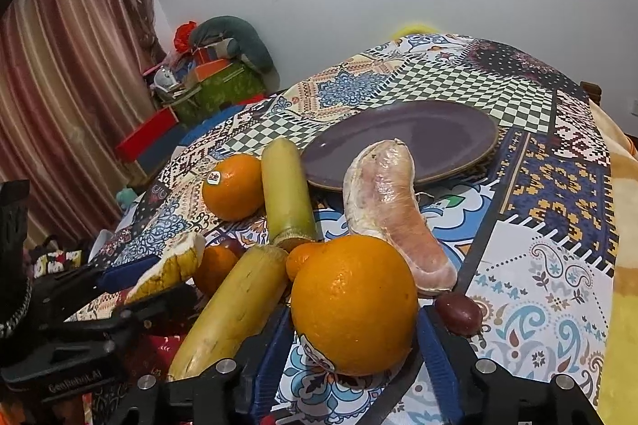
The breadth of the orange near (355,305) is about 2 in.
